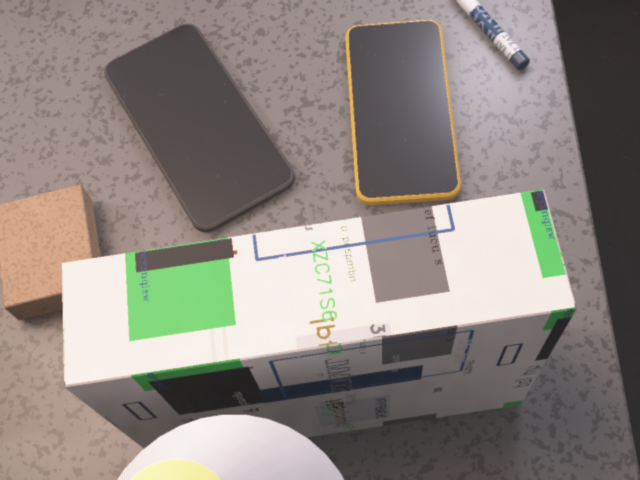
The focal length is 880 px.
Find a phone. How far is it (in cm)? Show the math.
Location: (401, 113)
Edge pixels: (351, 116), (451, 108)
Size in the image = √((451 − 351)² + (116 − 108)²) = 100 px
Actual size ≈ 6.9 cm
Depth = focal length × actual size ÷ size in the image = 880 × 6.9 ÷ 100 = 60.7 cm
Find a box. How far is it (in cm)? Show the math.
Location: (43, 247)
Edge pixels: (39, 195), (56, 310)
Size in the image = √((56 − 39)² + (310 − 195)²) = 116 px
Actual size ≈ 7.7 cm
Depth = focal length × actual size ÷ size in the image = 880 × 7.7 ÷ 116 = 58.4 cm
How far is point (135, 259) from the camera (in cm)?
39.2
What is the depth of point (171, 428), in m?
0.461
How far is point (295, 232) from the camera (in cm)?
39.2
